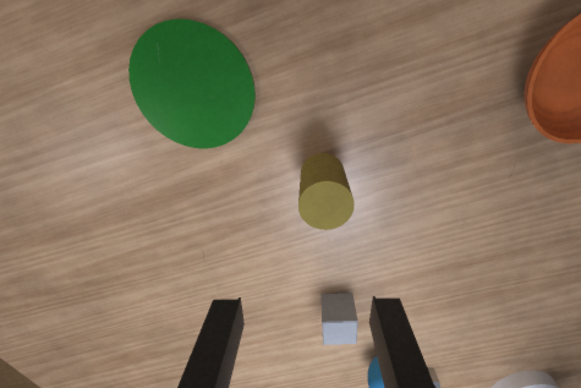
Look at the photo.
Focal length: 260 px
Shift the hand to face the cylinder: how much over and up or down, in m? right by 0.012 m and up by 0.023 m
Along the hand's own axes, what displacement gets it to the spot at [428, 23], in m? right by 0.087 m, up by 0.129 m and forward by 0.126 m
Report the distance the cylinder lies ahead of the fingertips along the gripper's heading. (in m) around 0.072 m
